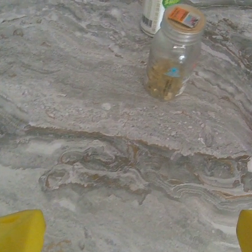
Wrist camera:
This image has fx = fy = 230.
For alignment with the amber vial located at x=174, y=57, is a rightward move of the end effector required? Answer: yes
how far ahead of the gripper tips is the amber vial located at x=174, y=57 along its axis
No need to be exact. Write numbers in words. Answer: sixteen centimetres
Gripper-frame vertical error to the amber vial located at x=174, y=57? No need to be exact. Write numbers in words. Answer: five centimetres up
